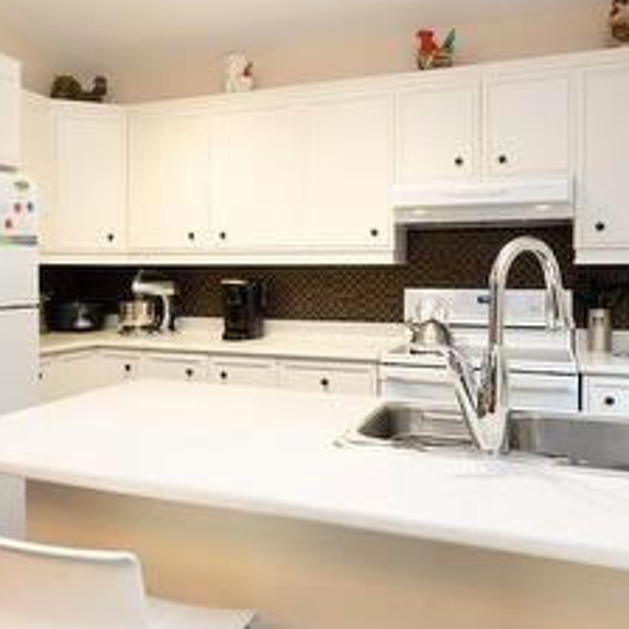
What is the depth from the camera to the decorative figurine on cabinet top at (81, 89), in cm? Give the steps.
Edge pixels: (49, 87), (108, 89)
Physical size across the view ≈ 33.3 cm
Apparent size = √((108 - 49)² + (89 - 87)²) = 59 px
Focal length ≈ 710 px
Depth = focal length × physical size / apparent size = 710 × 33.3 / 59 = 400.7 cm
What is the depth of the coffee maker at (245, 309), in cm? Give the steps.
Edge pixels: (242, 279), (242, 340)
Physical size across the view ≈ 32.9 cm
Apparent size = 340 - 279 = 61 px
Depth = focal length × physical size / apparent size = 710 × 32.9 / 61 = 382.9 cm
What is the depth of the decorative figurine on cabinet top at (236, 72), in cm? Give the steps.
Edge pixels: (238, 53), (238, 92)
Physical size across the view ≈ 20.9 cm
Apparent size = 92 - 53 = 39 px
Depth = focal length × physical size / apparent size = 710 × 20.9 / 39 = 380.5 cm
